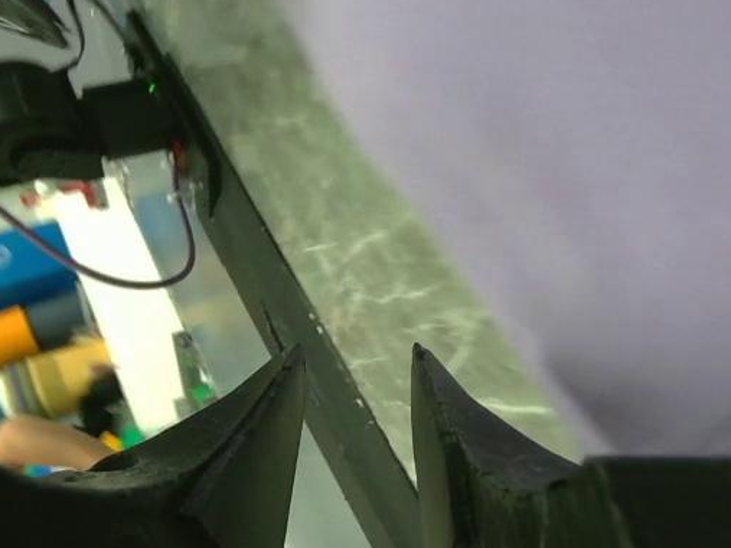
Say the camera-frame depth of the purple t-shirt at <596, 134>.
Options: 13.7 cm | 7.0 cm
13.7 cm
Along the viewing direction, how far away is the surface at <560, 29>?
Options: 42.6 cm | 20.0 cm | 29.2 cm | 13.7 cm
13.7 cm
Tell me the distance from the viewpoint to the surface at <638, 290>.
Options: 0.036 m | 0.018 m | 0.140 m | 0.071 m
0.140 m
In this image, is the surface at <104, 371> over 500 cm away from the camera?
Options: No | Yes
No
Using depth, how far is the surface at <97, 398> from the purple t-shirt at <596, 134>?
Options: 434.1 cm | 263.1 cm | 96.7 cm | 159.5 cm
263.1 cm
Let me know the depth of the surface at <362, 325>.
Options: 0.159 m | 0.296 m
0.296 m
